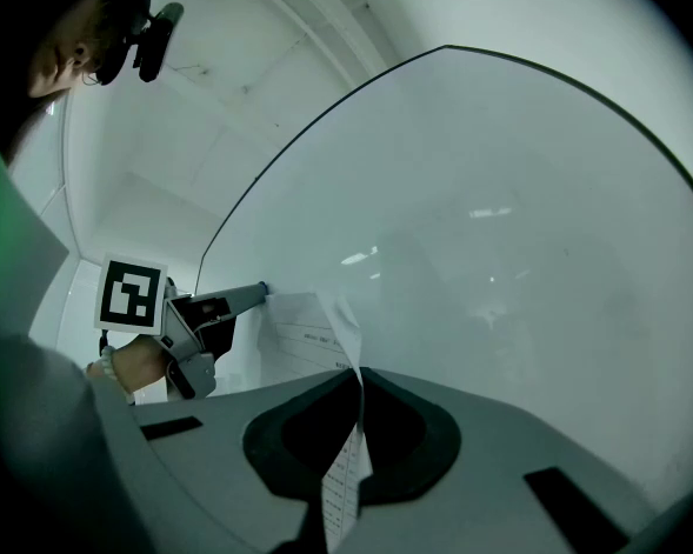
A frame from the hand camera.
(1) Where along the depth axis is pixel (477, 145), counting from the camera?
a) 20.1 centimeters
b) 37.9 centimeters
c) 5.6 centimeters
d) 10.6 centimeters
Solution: d
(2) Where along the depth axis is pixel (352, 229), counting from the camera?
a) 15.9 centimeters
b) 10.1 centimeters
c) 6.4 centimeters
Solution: a
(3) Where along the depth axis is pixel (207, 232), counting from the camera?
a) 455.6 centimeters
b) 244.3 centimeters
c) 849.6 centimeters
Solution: b
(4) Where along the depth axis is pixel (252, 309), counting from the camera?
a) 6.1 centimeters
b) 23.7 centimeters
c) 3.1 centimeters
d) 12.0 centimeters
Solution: b
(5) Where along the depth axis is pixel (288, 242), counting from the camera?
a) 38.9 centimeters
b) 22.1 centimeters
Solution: b
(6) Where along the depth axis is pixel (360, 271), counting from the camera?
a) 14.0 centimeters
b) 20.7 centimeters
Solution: a
